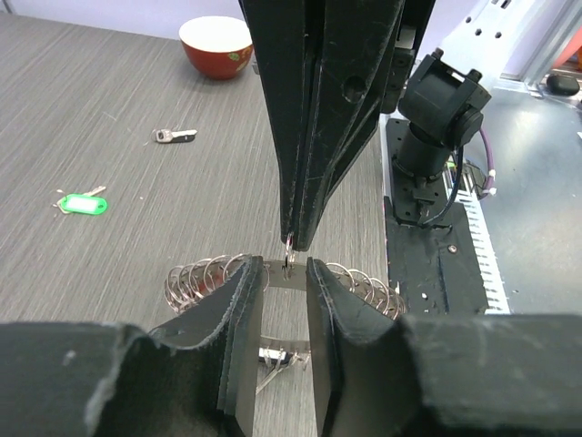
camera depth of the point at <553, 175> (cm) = 51
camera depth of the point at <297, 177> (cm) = 15
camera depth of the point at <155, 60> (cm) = 59
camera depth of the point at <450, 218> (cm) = 44
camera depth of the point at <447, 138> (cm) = 38
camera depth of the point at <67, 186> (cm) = 41
